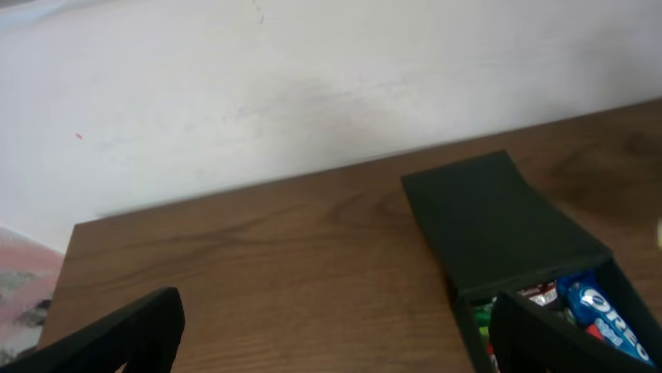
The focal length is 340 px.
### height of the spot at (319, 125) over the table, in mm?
~85 millimeters

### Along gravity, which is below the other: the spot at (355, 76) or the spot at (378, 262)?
the spot at (378, 262)

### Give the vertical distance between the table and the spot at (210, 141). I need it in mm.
~101 millimeters

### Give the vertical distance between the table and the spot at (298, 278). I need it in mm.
~0 millimeters

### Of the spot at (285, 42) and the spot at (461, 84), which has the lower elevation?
the spot at (461, 84)

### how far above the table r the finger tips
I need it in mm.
~430 millimeters

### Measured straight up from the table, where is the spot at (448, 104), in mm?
~72 millimeters

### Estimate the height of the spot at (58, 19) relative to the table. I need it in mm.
~344 millimeters

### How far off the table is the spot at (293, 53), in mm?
~229 millimeters

